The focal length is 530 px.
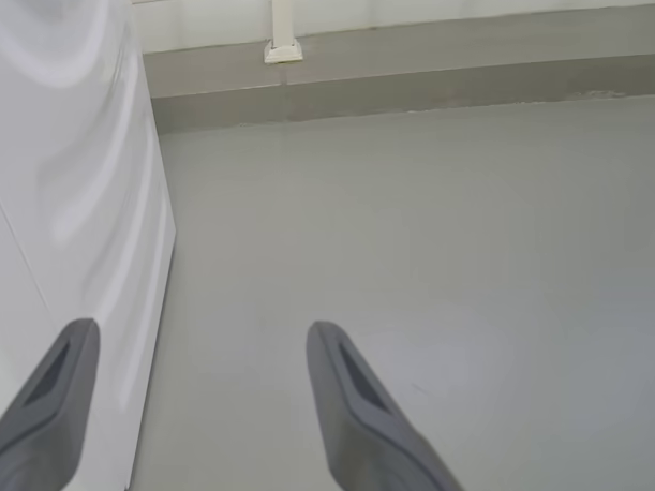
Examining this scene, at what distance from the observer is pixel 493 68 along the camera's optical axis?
1034mm

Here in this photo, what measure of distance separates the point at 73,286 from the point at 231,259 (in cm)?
38.8

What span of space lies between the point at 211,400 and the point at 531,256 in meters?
0.435

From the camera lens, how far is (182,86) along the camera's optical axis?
1.029 m

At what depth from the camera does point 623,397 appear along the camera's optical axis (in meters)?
0.555

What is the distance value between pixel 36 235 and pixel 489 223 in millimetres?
626

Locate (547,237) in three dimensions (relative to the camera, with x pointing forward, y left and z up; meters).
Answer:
(0.759, -0.270, 0.007)

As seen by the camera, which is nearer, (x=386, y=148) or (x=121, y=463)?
(x=121, y=463)

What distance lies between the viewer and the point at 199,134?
1.051 metres

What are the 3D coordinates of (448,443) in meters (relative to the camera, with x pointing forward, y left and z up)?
(0.504, -0.108, -0.181)

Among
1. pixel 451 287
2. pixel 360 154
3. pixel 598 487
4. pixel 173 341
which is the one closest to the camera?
pixel 598 487

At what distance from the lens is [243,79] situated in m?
1.035

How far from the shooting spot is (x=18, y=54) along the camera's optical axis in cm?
28.1

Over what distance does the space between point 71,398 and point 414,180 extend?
0.830m

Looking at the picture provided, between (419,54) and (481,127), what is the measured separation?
20.0 cm

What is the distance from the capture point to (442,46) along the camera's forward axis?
1115 millimetres

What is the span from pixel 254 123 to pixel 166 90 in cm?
18.7

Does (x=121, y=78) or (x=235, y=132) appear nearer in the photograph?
(x=121, y=78)

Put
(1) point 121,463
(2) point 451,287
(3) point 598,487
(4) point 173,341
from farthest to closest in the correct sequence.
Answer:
(2) point 451,287
(4) point 173,341
(3) point 598,487
(1) point 121,463

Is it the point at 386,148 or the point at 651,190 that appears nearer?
the point at 651,190

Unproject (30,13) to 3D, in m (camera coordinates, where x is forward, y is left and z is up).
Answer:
(0.300, 0.180, 0.146)

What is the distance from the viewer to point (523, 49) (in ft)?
3.553

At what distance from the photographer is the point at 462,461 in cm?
49.0
